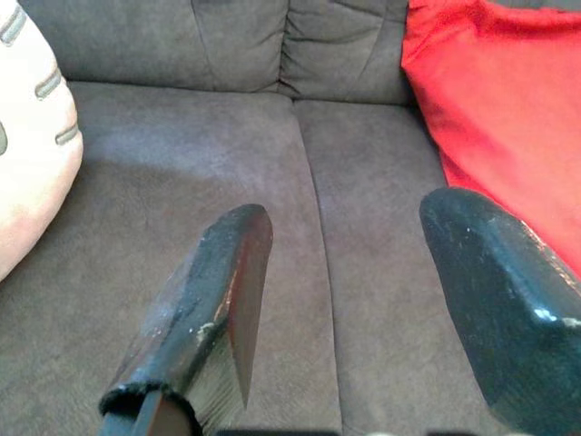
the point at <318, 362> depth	369 millimetres.
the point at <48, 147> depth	329 millimetres.
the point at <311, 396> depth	357 millimetres.
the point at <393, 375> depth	377 millimetres.
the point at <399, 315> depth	400 millimetres.
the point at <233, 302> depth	60 millimetres.
